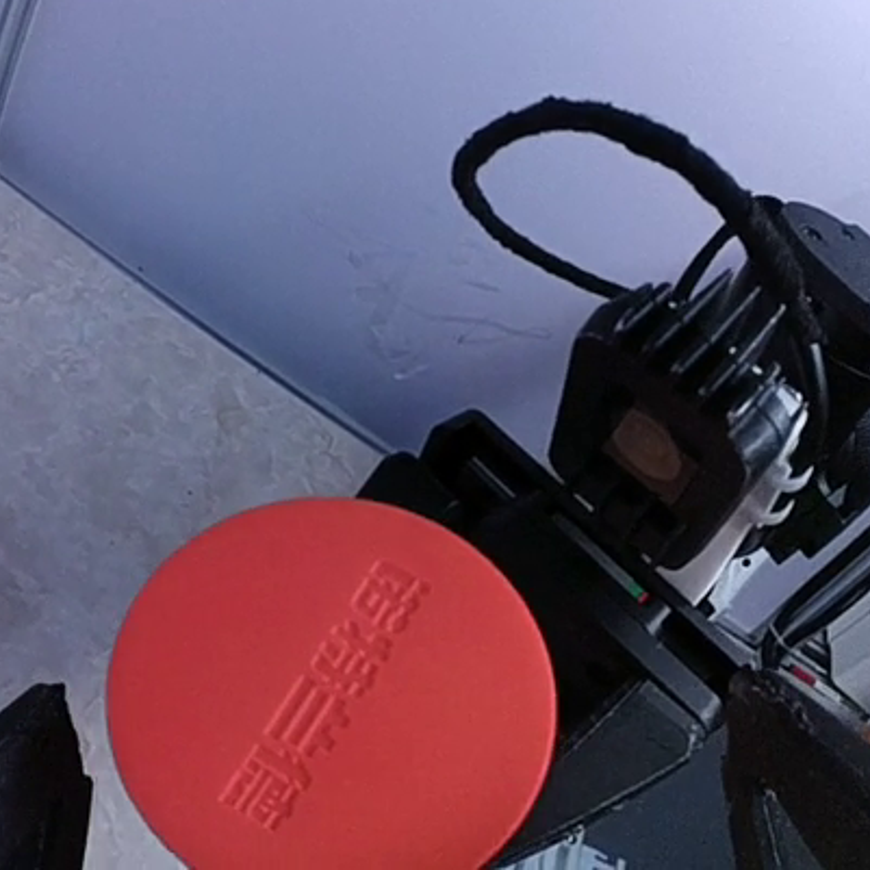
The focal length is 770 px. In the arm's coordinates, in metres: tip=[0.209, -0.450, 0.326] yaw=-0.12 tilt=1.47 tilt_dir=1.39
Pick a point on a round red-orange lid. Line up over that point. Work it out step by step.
Round red-orange lid: pixel (330, 686)
Spot straight below the gripper: (402, 729)
Offset right in the picture ~ -0.016 m
Offset up in the picture ~ -0.006 m, ignoring height (the point only appears above the landing spot because of the viewpoint)
Picture right, in the arm's axes = (cos(yaw), sin(yaw)) = (cos(-0.12), sin(-0.12)) = (0.993, -0.120)
Picture up, in the arm's axes = (-sin(yaw), cos(yaw)) = (0.120, 0.993)
Move = offset right * picture right + offset up * picture up = -0.016 * (0.993, -0.120) + (-0.006) * (0.120, 0.993) = (-0.017, -0.004) m
Goal = tip + move = (0.209, -0.450) + (-0.017, -0.004) = (0.192, -0.454) m
Length of the move = sqrt((-0.017)**2 + (-0.004)**2) = 0.017 m
Lined up before the move (within 0.02 m)? 0.017 < 0.02, so yes
